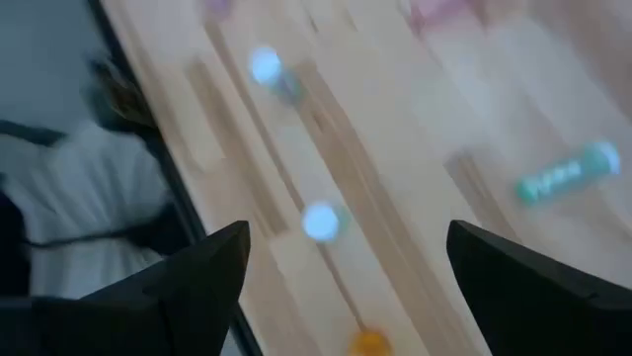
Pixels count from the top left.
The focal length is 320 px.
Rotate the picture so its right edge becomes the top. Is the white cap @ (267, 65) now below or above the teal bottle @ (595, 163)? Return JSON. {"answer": "below"}
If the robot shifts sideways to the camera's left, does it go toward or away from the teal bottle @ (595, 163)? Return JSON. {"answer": "away from"}
